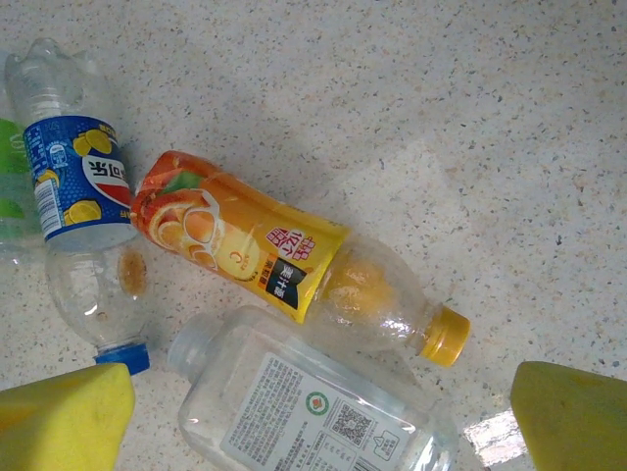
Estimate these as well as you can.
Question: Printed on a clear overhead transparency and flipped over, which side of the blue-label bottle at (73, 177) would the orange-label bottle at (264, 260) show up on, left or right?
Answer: Left.

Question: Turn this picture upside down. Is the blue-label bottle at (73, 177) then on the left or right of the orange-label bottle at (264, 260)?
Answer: Right.

